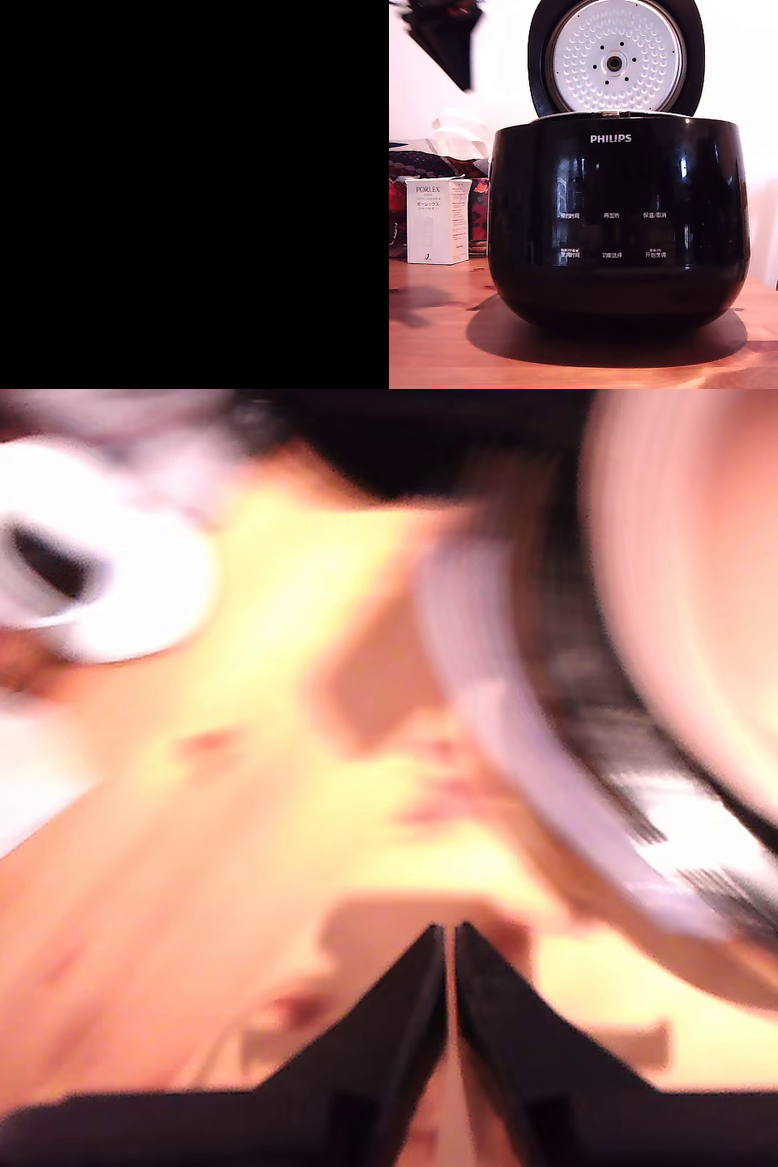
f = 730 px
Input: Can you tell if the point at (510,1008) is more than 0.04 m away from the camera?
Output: Yes
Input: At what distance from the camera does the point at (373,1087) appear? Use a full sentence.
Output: The distance from the camera to the point at (373,1087) is 0.080 m.
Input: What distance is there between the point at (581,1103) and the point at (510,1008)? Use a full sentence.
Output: From the point at (581,1103) to the point at (510,1008) it is 0.041 m.
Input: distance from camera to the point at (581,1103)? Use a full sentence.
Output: The distance between the lens and the point at (581,1103) is 0.056 m.
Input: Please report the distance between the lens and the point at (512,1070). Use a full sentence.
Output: Relative to the camera, the point at (512,1070) sits at a depth of 0.082 m.
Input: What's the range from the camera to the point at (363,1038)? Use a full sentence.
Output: The point at (363,1038) is at a depth of 0.091 m.
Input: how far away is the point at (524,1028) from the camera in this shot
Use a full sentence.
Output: The z-distance from the camera to the point at (524,1028) is 0.092 m.
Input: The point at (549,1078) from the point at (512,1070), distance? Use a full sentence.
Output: The segment joining the point at (549,1078) and the point at (512,1070) has a length of 0.004 m.
